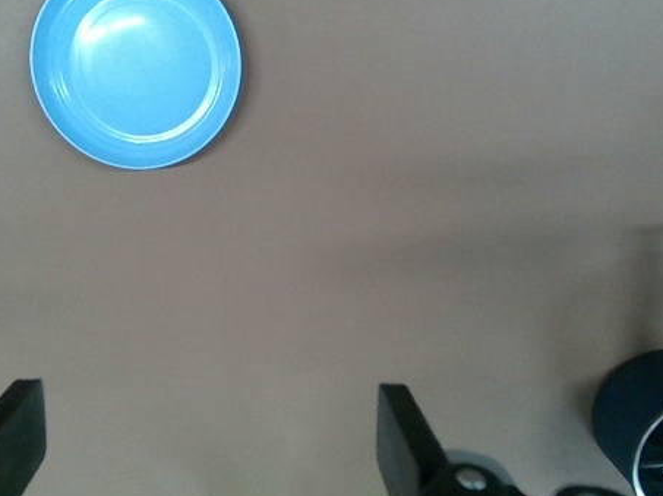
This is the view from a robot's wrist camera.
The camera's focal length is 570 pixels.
lateral and vertical fingertip move to the blue plate at (135, 50): Left by 10.0cm; up by 15.0cm.
viewer distance to the blue plate at (135, 50): 54.7cm.
